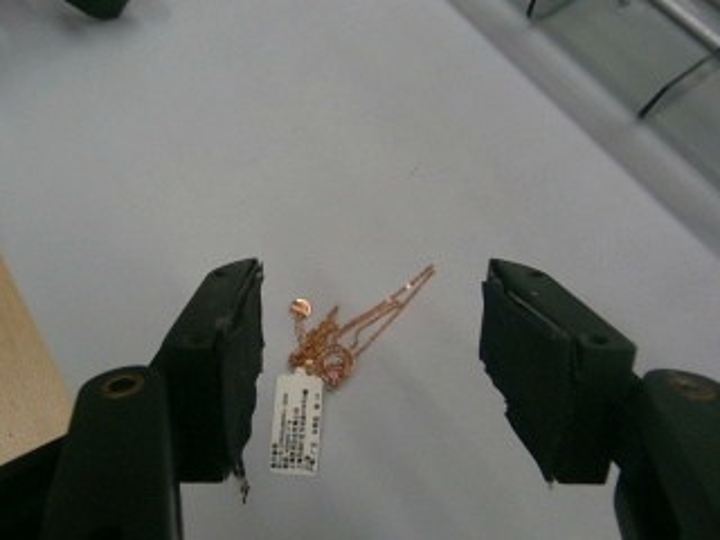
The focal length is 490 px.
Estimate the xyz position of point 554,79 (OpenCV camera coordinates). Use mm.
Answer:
(78, -76, 200)

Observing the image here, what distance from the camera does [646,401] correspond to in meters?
0.068

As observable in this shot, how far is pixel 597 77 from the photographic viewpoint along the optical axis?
7.88 inches

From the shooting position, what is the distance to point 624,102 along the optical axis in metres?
0.197

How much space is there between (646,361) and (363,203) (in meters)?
0.109

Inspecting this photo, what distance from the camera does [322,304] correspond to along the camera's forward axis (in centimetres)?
16.9

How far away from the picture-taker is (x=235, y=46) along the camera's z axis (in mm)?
202

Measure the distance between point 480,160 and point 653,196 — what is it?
0.064 meters

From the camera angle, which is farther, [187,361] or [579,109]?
[579,109]

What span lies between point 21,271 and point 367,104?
0.471 ft

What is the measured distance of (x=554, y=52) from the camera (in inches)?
8.02

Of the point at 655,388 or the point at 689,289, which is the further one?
the point at 689,289

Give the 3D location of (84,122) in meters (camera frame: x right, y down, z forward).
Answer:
(-0.110, -0.059, 0.189)

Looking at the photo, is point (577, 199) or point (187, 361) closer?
point (187, 361)

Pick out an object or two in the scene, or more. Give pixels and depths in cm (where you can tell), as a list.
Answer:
- small white tag [293, 419]: 15.7 cm
- necklace [352, 331]
- clear box [712, 102]
- mat [307, 136]: 19.0 cm

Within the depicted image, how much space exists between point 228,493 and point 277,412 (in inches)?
1.12

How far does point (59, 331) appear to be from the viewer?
163mm

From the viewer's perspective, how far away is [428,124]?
192mm
